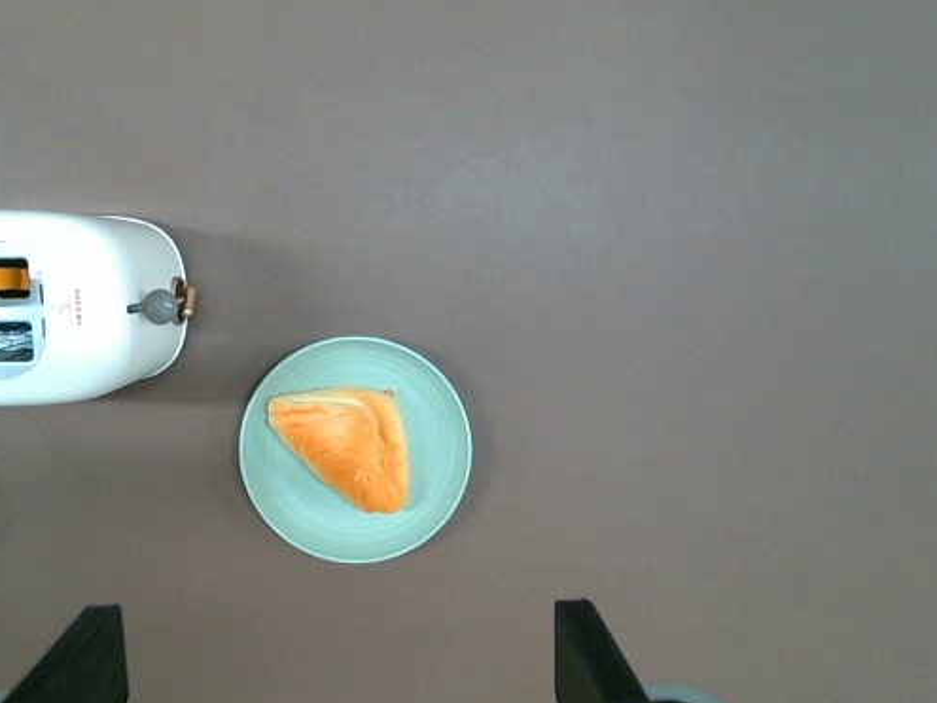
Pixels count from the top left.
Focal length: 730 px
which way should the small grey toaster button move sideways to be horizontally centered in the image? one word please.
right
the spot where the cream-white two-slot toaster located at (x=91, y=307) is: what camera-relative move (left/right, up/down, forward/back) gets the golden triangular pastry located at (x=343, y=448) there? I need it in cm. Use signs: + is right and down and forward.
[-15.4, -10.8, -12.7]
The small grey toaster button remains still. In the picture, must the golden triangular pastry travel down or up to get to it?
up
